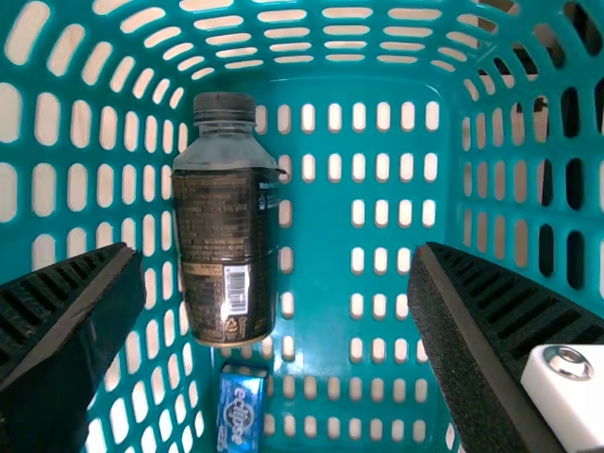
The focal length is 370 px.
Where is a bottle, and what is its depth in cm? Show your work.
Location: (225, 176)
Endpoints: (226, 92), (226, 345)
Size in the image = 345 - 92 = 253 px
Physical size ≈ 16.2 cm
Depth = focal length * physical size / size in the image = 370 * 16.2 / 253 = 23.7 cm
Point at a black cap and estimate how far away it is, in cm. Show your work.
Location: (219, 106)
Endpoints: (193, 107), (255, 105)
Size in the image = sqrt((255 - 193)^2 + (107 - 105)^2) = 62 px
Physical size ≈ 3.9 cm
Depth = focal length * physical size / size in the image = 370 * 3.9 / 62 = 23.3 cm
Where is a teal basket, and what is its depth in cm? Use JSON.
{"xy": [420, 120], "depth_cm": 27.3}
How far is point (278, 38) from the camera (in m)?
0.217
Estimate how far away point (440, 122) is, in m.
0.272
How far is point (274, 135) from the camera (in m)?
0.284
